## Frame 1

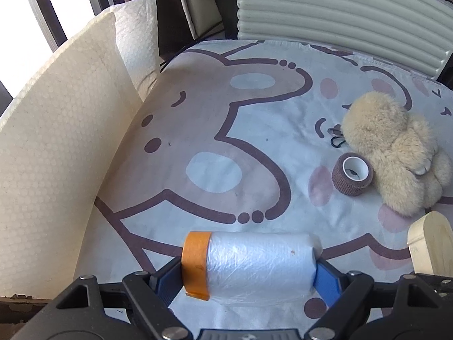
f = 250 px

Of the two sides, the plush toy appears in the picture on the right.
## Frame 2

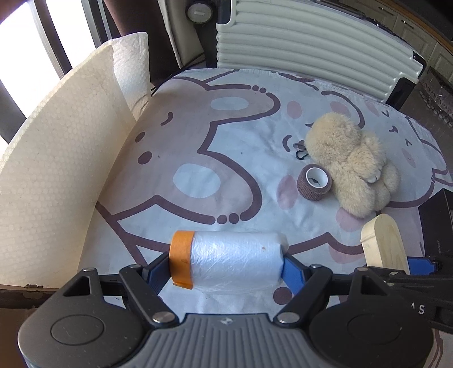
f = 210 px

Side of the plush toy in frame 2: right.
